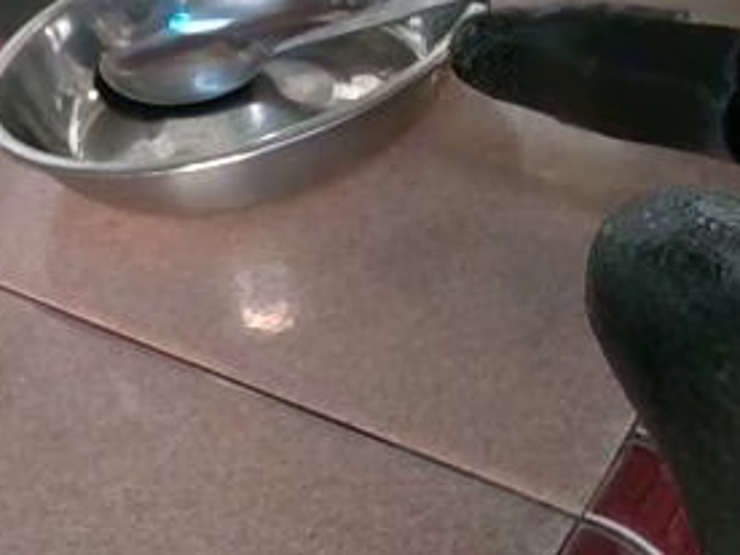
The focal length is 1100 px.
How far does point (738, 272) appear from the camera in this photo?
3.46 inches

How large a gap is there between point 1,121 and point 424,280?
125mm

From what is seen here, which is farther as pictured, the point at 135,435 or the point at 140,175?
the point at 140,175

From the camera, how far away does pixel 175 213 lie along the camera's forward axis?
0.902 feet

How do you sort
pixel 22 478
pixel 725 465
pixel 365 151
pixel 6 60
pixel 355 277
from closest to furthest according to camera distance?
pixel 725 465 < pixel 22 478 < pixel 355 277 < pixel 365 151 < pixel 6 60

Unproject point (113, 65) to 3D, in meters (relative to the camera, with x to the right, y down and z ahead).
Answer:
(-0.081, -0.067, 0.330)

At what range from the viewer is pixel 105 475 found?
212 mm

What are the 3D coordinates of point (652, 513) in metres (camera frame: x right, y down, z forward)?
(0.044, 0.037, 0.191)

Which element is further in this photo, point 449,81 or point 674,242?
point 449,81

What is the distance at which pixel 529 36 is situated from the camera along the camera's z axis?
24.0cm

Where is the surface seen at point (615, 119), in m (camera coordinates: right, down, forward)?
(0.050, -0.033, 0.231)

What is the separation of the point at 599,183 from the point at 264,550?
0.379 ft

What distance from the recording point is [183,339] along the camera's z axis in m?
0.24

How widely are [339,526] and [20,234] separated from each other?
0.14 m

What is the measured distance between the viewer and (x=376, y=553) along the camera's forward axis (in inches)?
7.47

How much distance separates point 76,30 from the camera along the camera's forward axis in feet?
1.08

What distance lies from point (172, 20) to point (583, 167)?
0.15m

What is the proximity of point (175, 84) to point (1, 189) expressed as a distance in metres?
0.06

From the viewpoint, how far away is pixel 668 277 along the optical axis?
3.73 inches

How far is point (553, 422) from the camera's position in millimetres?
206

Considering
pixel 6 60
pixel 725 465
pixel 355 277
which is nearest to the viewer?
pixel 725 465

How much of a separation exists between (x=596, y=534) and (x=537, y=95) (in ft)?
0.32

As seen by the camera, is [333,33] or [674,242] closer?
[674,242]
